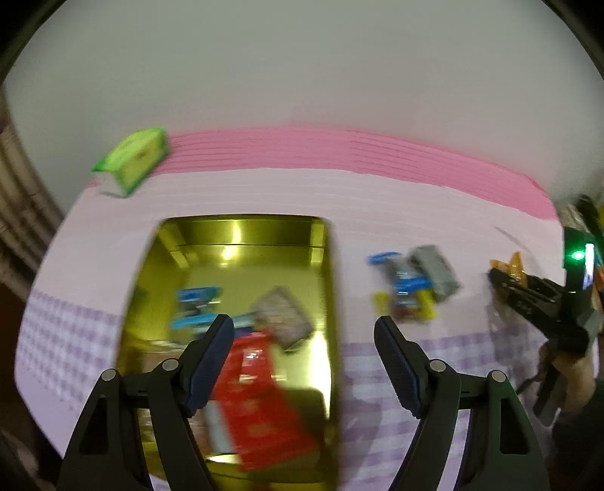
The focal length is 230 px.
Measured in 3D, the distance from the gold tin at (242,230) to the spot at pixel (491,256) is 330 millimetres.
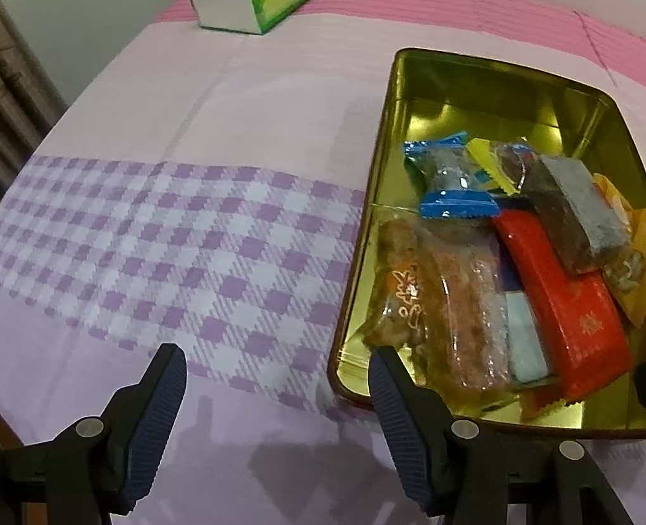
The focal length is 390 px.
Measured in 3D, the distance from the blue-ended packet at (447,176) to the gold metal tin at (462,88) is 117 millimetres.
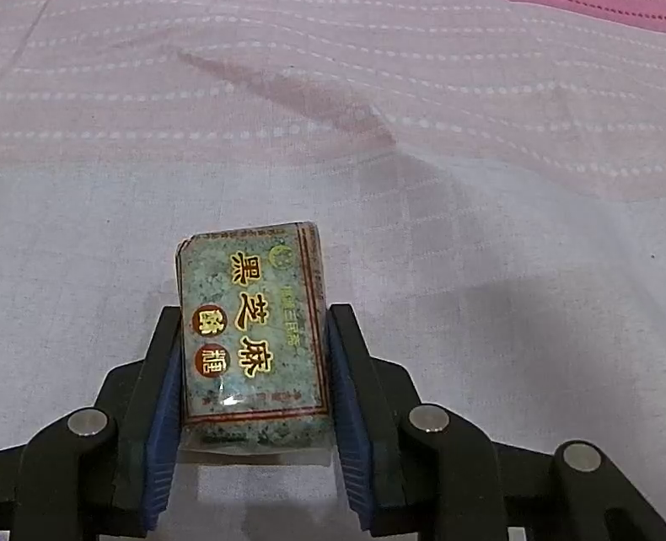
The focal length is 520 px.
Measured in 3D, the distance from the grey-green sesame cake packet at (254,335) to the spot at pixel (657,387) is 115 millimetres.
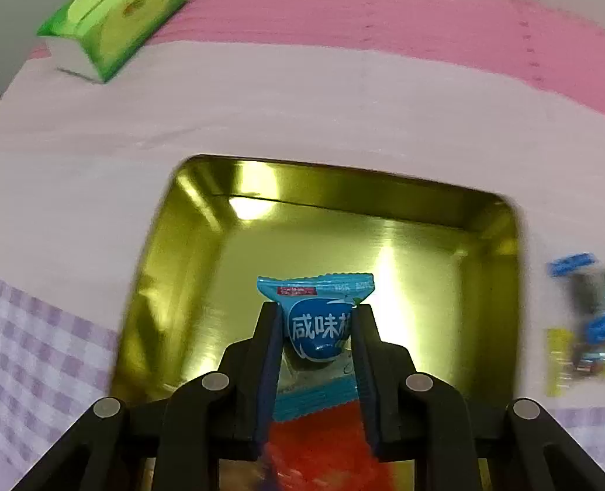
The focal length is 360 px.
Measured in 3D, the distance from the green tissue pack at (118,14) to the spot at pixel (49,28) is 78 millimetres.
